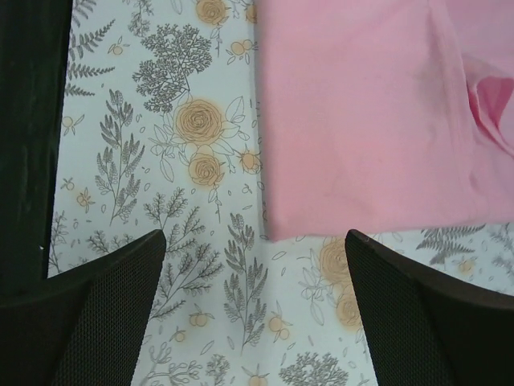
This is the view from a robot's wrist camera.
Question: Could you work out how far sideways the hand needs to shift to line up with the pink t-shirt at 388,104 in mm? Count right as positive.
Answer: 124

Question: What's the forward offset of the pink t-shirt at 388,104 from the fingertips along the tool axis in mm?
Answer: 176

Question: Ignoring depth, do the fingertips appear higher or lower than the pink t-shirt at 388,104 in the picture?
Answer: lower

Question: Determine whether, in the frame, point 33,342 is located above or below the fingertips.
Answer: below

